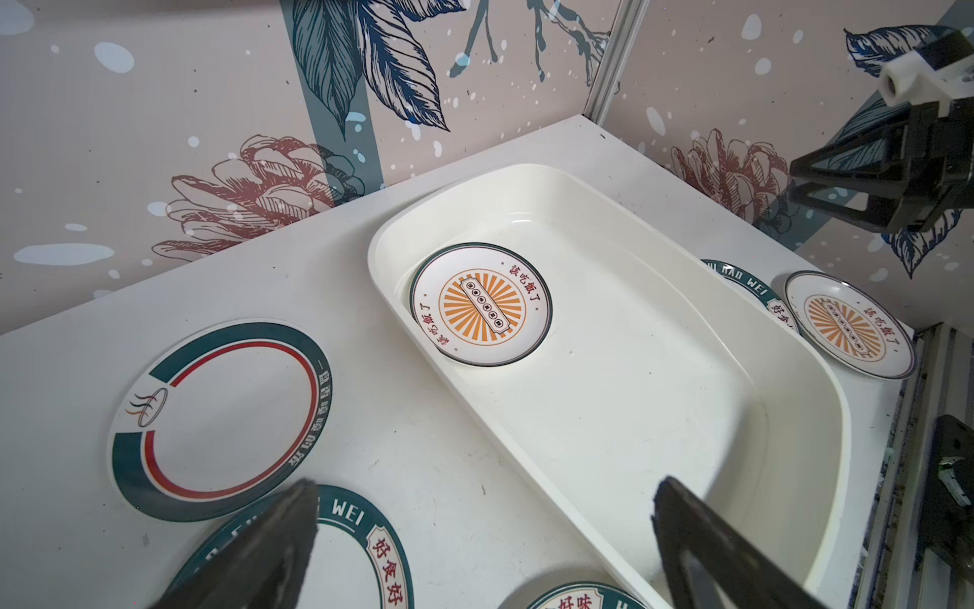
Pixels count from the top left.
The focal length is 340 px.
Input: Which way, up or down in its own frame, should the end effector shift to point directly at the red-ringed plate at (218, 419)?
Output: Move down.
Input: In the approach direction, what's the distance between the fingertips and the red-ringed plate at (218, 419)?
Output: That'd be 18.4 centimeters.
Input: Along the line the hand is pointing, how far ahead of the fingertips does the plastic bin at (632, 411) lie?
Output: 23.0 centimeters from the fingertips.
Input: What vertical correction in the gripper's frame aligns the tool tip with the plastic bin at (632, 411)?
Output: Move 19.6 centimeters down.
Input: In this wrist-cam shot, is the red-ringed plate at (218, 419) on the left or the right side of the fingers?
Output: The red-ringed plate at (218, 419)? left.
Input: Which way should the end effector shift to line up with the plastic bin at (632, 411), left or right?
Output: Right, I think.
